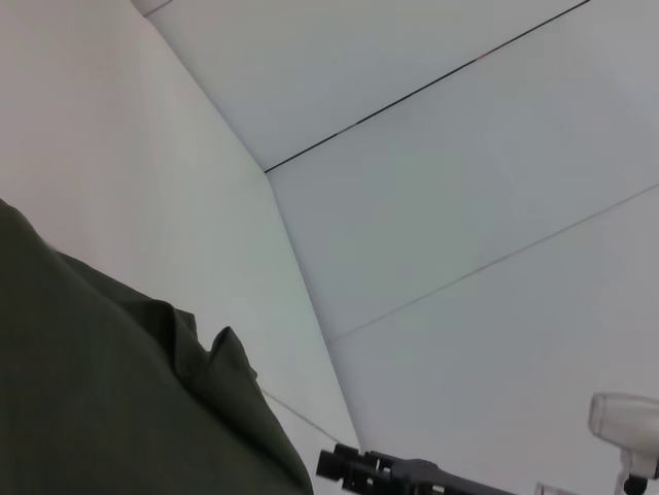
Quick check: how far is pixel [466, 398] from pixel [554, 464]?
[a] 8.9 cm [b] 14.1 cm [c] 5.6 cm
[b] 14.1 cm
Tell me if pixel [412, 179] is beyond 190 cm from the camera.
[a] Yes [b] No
[b] No
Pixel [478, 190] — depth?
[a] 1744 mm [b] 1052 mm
[b] 1052 mm
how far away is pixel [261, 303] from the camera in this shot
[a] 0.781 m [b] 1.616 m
[a] 0.781 m
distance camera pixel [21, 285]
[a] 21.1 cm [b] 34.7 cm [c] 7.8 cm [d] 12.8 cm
[b] 34.7 cm
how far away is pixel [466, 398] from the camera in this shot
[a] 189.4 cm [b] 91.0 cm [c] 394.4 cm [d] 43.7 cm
[b] 91.0 cm
